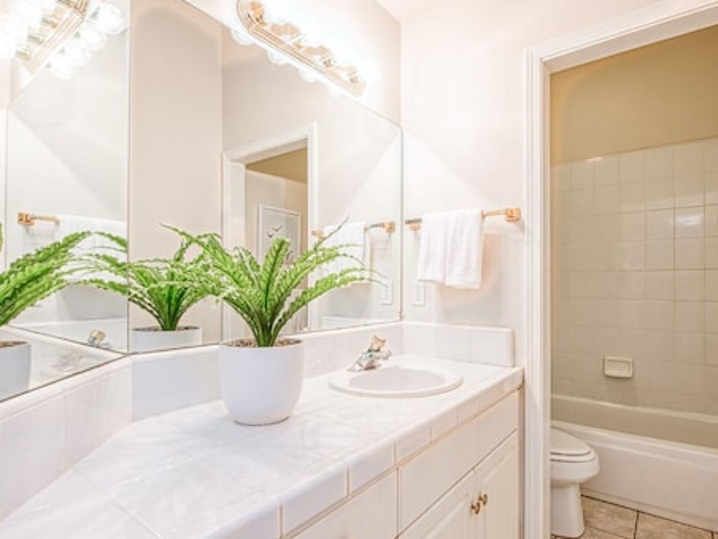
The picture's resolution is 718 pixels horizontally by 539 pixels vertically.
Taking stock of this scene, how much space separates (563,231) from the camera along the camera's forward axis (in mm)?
2825

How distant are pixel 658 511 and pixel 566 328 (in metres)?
1.15

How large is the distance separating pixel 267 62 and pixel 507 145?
0.92 meters

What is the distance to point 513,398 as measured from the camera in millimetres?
1453

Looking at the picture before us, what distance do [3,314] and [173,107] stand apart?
0.68 metres

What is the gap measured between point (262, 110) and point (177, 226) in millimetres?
512

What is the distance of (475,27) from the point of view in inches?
66.9

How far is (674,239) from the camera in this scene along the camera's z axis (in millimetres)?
2442

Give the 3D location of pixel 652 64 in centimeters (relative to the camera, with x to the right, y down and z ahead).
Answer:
(177, -123, 247)

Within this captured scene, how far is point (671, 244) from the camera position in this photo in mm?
2452

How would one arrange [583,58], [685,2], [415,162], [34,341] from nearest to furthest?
[34,341] < [685,2] < [583,58] < [415,162]

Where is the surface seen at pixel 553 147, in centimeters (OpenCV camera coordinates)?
(138, -86, 290)

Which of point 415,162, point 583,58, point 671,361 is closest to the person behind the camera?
point 583,58

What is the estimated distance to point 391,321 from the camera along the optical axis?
5.99 ft

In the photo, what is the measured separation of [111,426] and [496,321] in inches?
50.9

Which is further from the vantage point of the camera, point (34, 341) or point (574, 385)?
point (574, 385)

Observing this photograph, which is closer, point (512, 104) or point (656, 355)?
point (512, 104)

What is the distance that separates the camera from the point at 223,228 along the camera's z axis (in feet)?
3.99

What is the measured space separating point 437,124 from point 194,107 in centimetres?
104

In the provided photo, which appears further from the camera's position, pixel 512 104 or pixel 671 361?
pixel 671 361

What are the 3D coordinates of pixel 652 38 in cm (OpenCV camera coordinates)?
(97, -76, 136)

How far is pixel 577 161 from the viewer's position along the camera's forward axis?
9.14 feet

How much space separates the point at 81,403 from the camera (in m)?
0.75
